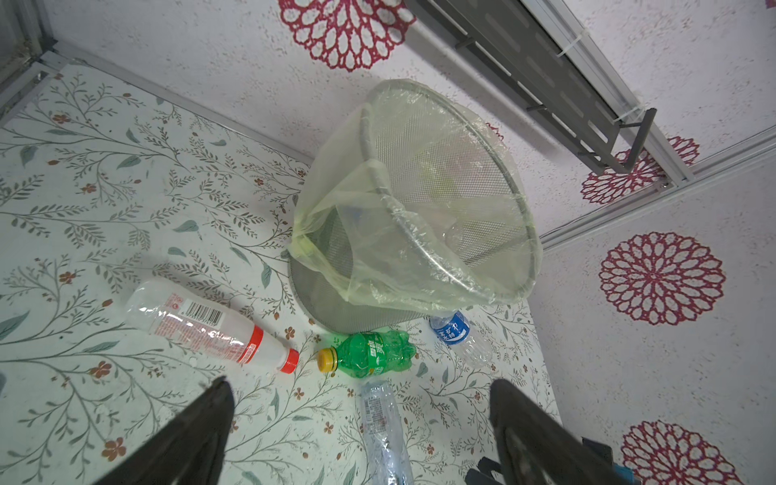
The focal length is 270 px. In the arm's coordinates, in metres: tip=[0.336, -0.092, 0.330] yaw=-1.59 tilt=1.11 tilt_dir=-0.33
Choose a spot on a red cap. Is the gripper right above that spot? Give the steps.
Red cap: pixel (292, 361)
Where the gripper would land: (231, 411)
Offset right in the image ≈ 0.058 m
Offset up in the image ≈ 0.054 m
Image right, in the arm's axes = (cos(yaw), sin(yaw)) = (cos(-1.59), sin(-1.59)) = (-0.019, -1.000)
Image up, in the arm's axes = (-sin(yaw), cos(yaw)) = (1.000, -0.019)
Move = offset right * image right + offset up * image up = 0.058 * (-0.019, -1.000) + 0.054 * (1.000, -0.019) = (0.053, -0.059) m
Target = tip + move = (0.336, -0.092) + (0.053, -0.059) = (0.389, -0.151) m
Length of the move = sqrt(0.053^2 + (-0.059)^2) = 0.079 m
Lined up (within 0.02 m)? 0.079 >= 0.02, so no
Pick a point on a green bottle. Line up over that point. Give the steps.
Green bottle: pixel (373, 352)
Where the gripper would land: (231, 411)
Offset right in the image ≈ 0.168 m
Offset up in the image ≈ 0.070 m
Image right, in the arm's axes = (cos(yaw), sin(yaw)) = (cos(-1.59), sin(-1.59)) = (-0.019, -1.000)
Image up, in the arm's axes = (-sin(yaw), cos(yaw)) = (1.000, -0.019)
Move = offset right * image right + offset up * image up = 0.168 * (-0.019, -1.000) + 0.070 * (1.000, -0.019) = (0.067, -0.169) m
Target = tip + move = (0.336, -0.092) + (0.067, -0.169) = (0.403, -0.261) m
Length of the move = sqrt(0.067^2 + (-0.169)^2) = 0.182 m
Lined up to begin with (within 0.02 m)? 0.182 >= 0.02, so no
